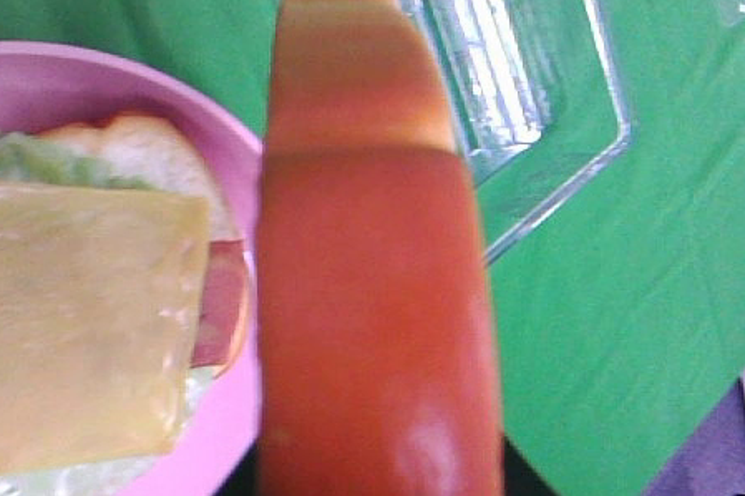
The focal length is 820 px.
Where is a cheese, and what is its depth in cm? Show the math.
Position in the image: (37, 306)
Opposite edges: (26, 470), (48, 186)
Size in pixels = √((48 - 26)² + (470 - 186)²) = 285 px
Physical size ≈ 8.1 cm
Distance from the camera = focal length × physical size / size in pixels = 820 × 8.1 / 285 = 23.3 cm
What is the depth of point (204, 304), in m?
0.261
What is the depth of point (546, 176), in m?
0.377
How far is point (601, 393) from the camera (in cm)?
46.0
